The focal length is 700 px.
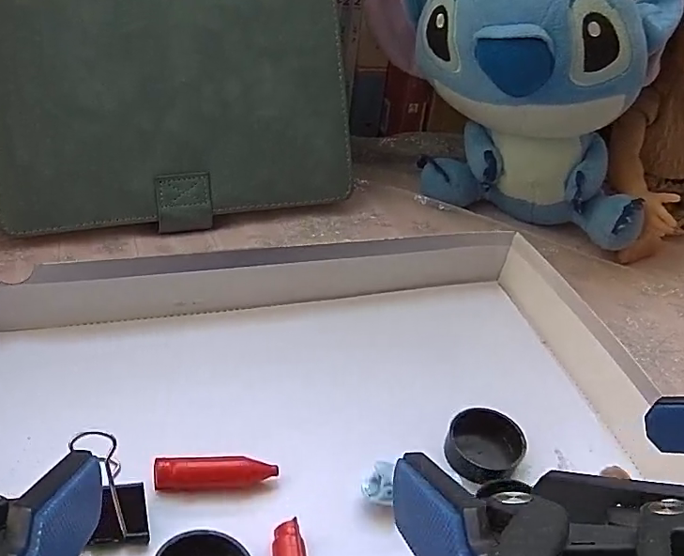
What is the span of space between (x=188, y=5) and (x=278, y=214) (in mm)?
136

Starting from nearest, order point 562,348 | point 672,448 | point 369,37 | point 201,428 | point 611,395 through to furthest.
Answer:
point 672,448
point 201,428
point 611,395
point 562,348
point 369,37

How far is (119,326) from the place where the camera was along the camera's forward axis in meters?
0.313

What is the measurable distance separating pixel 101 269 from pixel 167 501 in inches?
4.52

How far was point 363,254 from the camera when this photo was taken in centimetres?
34.8

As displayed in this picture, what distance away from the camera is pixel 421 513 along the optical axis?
12.4 cm

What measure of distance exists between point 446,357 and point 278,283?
8.8cm

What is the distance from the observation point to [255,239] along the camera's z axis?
39.8cm

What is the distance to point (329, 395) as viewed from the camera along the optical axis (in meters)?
0.300

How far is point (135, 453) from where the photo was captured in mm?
256

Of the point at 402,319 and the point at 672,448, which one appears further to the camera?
the point at 402,319

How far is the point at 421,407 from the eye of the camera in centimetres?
30.2

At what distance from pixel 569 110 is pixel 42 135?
0.300 metres

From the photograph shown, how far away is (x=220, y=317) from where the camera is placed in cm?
32.9

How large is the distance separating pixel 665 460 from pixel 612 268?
18.6 cm

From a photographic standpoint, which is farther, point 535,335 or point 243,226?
point 243,226

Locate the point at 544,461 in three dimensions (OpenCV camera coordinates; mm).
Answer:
(89, 78, 286)

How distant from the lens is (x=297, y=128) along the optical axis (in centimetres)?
41.2

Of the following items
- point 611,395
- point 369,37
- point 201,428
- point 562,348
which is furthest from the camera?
point 369,37

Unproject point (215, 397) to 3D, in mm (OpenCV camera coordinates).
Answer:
(-53, 50, 288)

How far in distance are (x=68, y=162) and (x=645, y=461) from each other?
328mm

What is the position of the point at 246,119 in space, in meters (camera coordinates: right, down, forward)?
(-0.054, -0.092, 0.398)

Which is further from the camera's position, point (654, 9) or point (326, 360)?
point (654, 9)
